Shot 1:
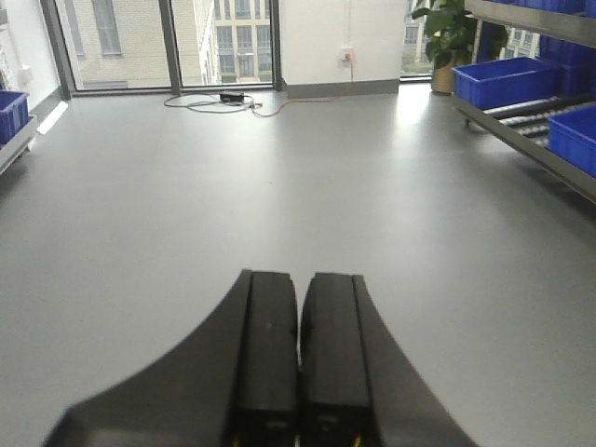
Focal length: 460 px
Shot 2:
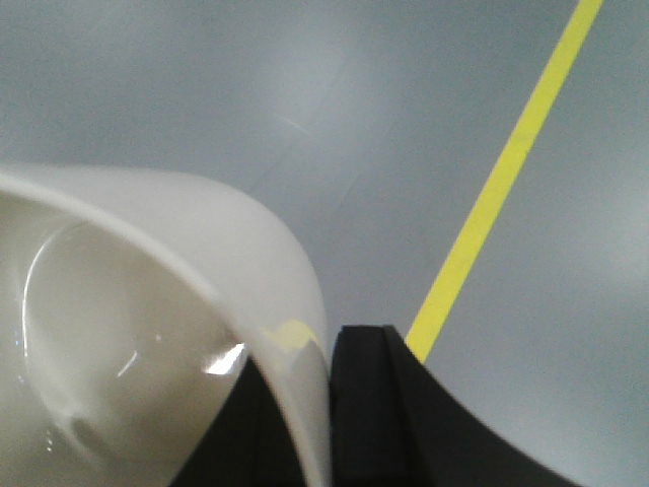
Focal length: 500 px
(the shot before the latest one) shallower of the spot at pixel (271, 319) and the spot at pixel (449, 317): the spot at pixel (271, 319)
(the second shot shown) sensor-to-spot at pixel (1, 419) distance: 0.2 m
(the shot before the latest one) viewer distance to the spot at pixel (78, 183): 2.4 m
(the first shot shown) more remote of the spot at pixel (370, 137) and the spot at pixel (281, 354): the spot at pixel (370, 137)
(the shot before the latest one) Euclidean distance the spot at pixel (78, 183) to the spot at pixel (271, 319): 2.5 m
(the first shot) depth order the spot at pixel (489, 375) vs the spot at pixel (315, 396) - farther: the spot at pixel (489, 375)
